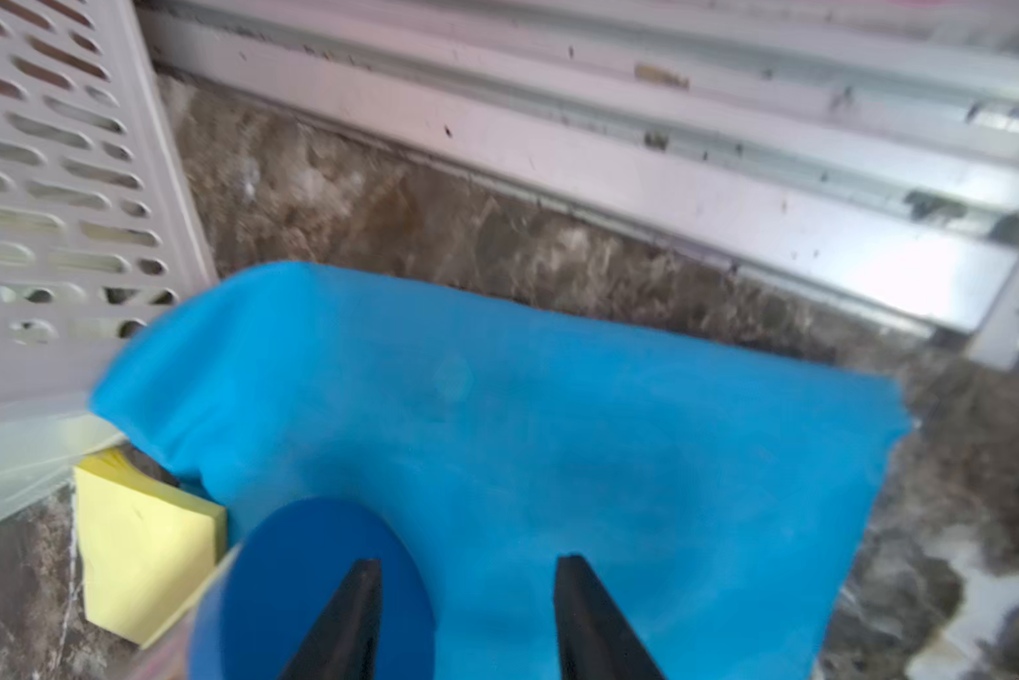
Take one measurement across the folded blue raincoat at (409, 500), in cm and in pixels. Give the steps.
Physical size ≈ 21.7 cm
Edge pixels: (135, 445), (840, 588)
Apparent size = √((840 − 135)² + (588 − 445)²) = 719 px
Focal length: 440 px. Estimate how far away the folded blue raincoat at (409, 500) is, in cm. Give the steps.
Distance = focal length × physical size / apparent size = 440 × 21.7 / 719 = 13.3 cm
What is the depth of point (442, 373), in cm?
13.6
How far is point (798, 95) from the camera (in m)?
0.125
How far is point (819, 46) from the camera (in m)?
0.124
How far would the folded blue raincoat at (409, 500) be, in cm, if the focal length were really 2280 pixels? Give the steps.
Distance = focal length × physical size / apparent size = 2280 × 21.7 / 719 = 68.8 cm
